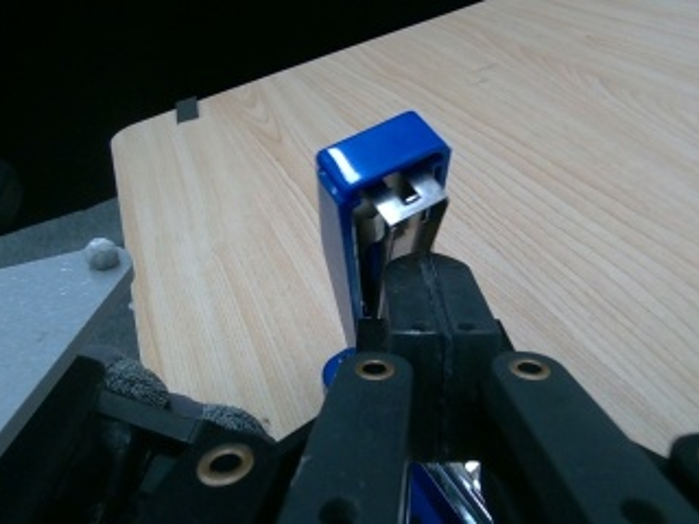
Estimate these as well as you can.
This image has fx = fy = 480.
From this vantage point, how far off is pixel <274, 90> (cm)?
45.5 cm
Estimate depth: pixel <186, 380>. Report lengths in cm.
22.6 cm
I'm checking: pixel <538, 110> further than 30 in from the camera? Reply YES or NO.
NO
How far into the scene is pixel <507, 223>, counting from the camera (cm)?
25.6 cm
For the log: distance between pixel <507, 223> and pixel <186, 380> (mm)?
182 mm
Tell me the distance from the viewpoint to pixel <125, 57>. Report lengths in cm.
106.1 cm
